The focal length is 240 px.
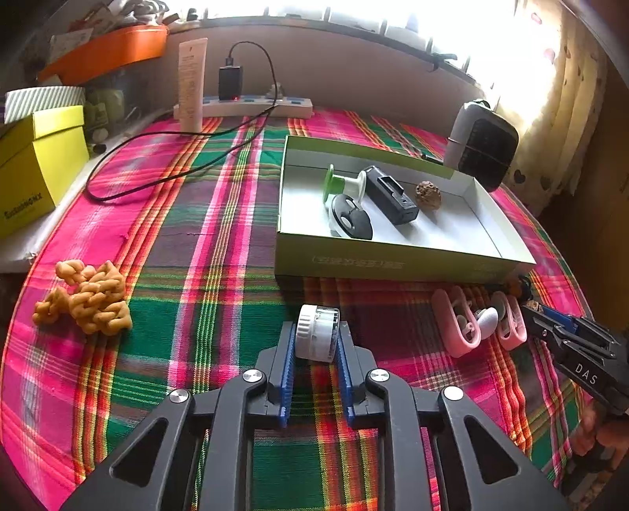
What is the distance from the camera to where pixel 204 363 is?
0.354ft

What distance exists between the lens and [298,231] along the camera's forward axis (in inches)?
6.91

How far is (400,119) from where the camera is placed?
520mm

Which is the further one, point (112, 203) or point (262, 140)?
point (262, 140)

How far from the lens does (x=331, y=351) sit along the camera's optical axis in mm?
109

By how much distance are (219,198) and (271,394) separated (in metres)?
0.17

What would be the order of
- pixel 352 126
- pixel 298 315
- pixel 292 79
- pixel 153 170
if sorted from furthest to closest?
1. pixel 292 79
2. pixel 352 126
3. pixel 153 170
4. pixel 298 315

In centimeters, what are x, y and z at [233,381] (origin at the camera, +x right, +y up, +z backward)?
(-2.8, -3.9, -7.4)

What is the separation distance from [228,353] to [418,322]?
11.6cm

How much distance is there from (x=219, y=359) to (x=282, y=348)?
4.1cm

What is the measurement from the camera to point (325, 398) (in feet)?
0.35

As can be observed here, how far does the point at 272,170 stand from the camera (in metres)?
0.23

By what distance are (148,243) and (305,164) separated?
0.17 meters

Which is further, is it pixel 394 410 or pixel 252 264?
pixel 252 264

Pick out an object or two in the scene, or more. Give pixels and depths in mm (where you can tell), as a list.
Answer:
- small white cylinder (317, 332): 107 mm
- green-and-white box (393, 263): 145 mm
- yellow knotted toy (89, 298)

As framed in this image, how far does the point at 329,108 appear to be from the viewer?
450mm

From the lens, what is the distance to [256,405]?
6.8 cm

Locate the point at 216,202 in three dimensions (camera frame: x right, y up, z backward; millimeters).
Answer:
(-82, 54, -187)
